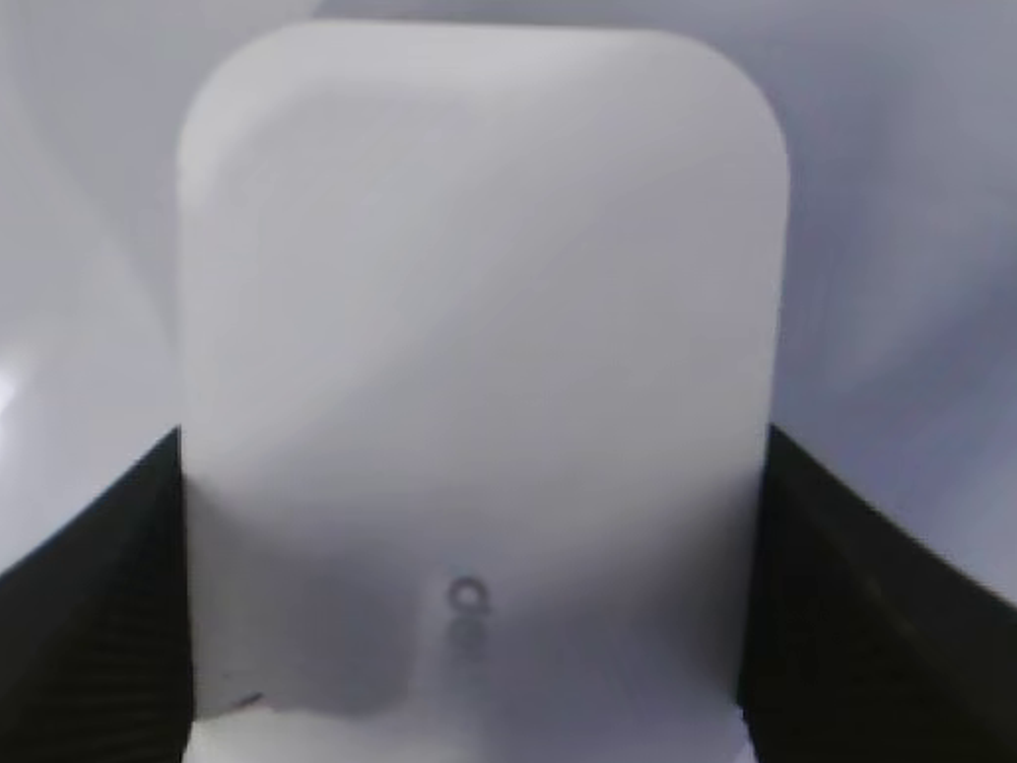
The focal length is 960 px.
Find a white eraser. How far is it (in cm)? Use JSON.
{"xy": [481, 351], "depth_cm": 9.9}
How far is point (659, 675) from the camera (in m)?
0.106
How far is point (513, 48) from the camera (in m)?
0.095
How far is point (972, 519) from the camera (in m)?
0.151
